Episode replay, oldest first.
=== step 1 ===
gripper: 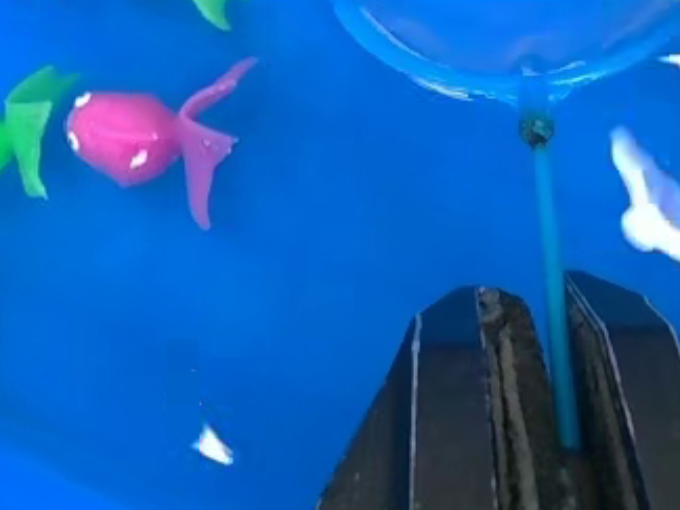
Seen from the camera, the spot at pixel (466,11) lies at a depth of 14.3 centimeters.
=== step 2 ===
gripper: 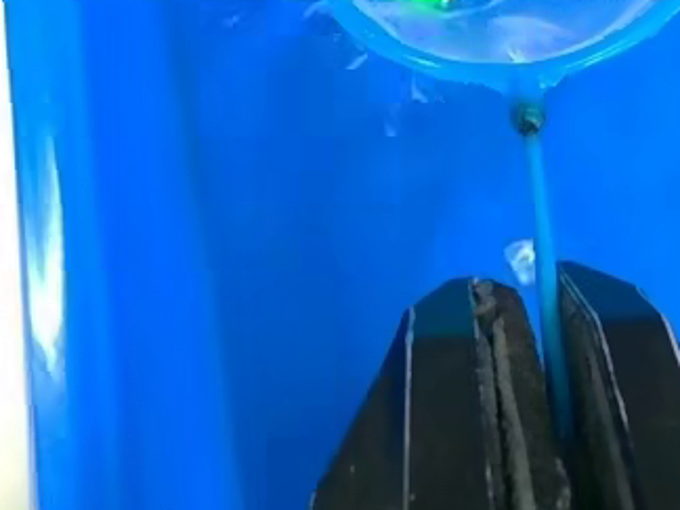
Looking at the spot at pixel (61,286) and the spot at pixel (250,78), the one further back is the spot at pixel (250,78).
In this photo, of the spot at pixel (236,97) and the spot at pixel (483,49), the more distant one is the spot at pixel (236,97).
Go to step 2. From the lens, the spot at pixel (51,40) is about 11.5 centimeters away.
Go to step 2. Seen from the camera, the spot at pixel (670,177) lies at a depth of 17.1 centimeters.
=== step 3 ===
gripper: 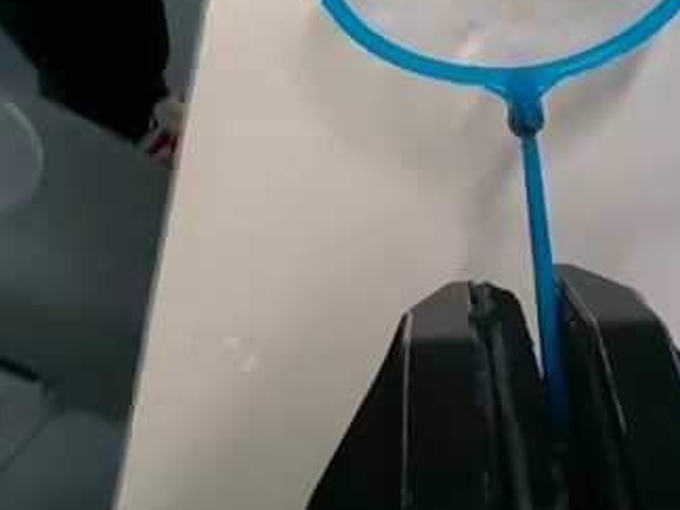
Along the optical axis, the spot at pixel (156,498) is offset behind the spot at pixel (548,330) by 6.6 centimeters.
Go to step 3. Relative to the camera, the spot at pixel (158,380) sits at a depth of 15.9 centimeters.
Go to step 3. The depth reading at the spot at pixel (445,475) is 6.1 centimeters.
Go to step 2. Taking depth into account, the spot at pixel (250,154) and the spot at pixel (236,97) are 1.3 centimeters apart.
